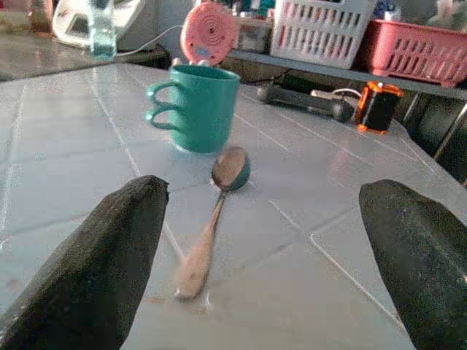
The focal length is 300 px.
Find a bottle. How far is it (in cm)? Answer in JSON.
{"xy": [103, 36], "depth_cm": 81.2}
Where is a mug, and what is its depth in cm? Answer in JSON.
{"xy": [203, 91], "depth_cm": 31.5}
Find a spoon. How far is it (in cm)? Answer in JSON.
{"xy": [230, 169], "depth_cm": 30.2}
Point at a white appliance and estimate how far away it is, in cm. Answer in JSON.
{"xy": [133, 14], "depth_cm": 90.0}
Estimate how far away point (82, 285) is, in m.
0.057
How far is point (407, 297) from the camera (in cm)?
7.5
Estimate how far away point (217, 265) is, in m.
0.203
